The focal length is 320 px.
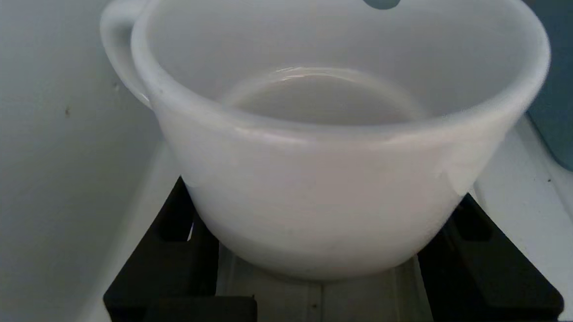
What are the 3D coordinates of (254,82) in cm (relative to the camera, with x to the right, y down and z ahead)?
(-1.2, -3.0, 12.0)

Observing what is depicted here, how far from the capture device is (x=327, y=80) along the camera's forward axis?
0.400 feet

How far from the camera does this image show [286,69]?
4.77 inches

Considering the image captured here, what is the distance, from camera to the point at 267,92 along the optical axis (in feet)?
0.40

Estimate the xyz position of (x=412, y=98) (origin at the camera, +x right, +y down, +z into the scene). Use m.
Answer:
(0.045, -0.022, 0.113)

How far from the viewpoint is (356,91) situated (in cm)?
12.1

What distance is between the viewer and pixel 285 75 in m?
0.12

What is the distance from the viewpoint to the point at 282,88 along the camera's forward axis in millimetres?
122

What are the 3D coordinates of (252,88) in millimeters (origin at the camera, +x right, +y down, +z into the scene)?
(-13, -27, 120)

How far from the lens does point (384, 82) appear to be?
0.12m

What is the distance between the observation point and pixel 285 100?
12.3 centimetres

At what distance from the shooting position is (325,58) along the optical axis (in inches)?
4.70
